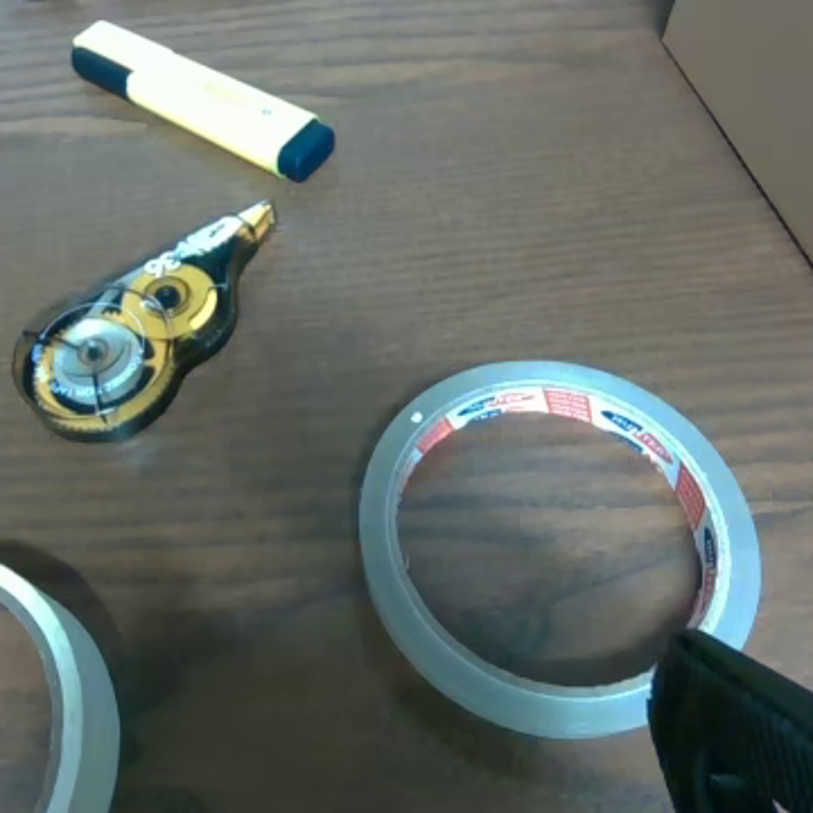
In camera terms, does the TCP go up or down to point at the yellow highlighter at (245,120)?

Up

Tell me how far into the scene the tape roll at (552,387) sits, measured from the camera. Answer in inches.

7.9 inches

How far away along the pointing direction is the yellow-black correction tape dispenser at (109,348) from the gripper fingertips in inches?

5.1 inches

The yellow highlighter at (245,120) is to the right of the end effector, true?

No

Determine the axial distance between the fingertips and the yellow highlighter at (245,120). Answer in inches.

8.1 inches

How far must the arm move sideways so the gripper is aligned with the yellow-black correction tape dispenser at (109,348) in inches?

Left: 2.3 inches

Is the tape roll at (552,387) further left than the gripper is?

No

